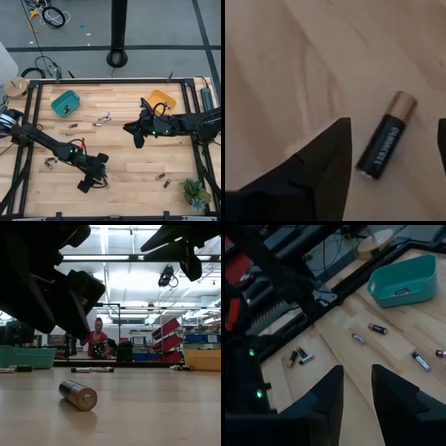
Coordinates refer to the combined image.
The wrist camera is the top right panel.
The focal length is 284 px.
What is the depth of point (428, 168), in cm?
15.0
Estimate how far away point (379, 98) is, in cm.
16.6
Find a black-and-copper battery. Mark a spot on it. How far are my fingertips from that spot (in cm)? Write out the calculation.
Where the fingertips would meet: pixel (395, 130), depth ≈ 11.0 cm
Black-and-copper battery: pixel (385, 145), depth ≈ 15.0 cm
Forward = object depth − fingertip depth = 15.0 − 11.0 = 4.0 cm
Right of the fingertips ≈ -0.2 cm
Down from the fingertips ≈ 1.5 cm
Total distance = √(forward² + right² + down²) = √(4.0² + (-0.2)² + 1.5²) = 4.3 cm
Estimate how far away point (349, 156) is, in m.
0.095
